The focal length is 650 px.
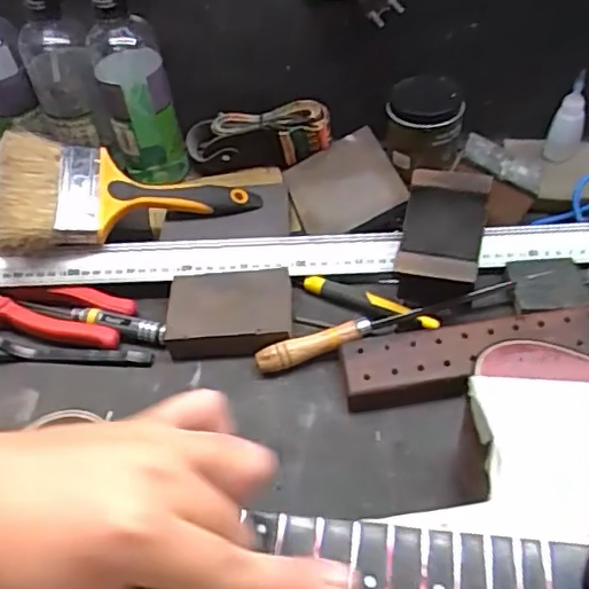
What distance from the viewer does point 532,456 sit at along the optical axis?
327 millimetres

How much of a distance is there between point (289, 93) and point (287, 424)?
367mm

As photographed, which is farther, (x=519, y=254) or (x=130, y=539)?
(x=519, y=254)

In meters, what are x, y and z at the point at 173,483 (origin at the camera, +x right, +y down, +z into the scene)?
(-0.049, 0.076, 0.261)

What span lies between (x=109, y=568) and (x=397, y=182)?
0.43m

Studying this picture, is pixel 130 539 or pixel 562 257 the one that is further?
pixel 562 257

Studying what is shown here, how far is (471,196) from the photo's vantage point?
51.0 cm

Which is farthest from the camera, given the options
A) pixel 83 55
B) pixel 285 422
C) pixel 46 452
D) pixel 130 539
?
pixel 83 55

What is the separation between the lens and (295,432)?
0.48m

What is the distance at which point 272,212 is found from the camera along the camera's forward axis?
0.62m

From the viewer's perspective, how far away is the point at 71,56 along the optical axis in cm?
61.5

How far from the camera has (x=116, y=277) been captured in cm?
56.6

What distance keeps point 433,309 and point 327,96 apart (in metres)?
0.27

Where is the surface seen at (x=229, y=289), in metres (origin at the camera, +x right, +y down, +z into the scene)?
(-0.055, -0.004, 0.547)

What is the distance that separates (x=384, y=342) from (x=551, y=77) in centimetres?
31.6

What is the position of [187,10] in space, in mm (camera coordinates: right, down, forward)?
(-99, -261, 594)

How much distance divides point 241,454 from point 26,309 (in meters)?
0.35

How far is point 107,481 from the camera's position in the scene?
25.3cm

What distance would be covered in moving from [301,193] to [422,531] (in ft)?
1.27

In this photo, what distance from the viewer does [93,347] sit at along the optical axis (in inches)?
21.27

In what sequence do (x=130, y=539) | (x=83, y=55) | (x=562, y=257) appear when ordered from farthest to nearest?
(x=83, y=55)
(x=562, y=257)
(x=130, y=539)

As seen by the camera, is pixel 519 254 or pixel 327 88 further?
pixel 327 88

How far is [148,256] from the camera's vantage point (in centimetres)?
56.3
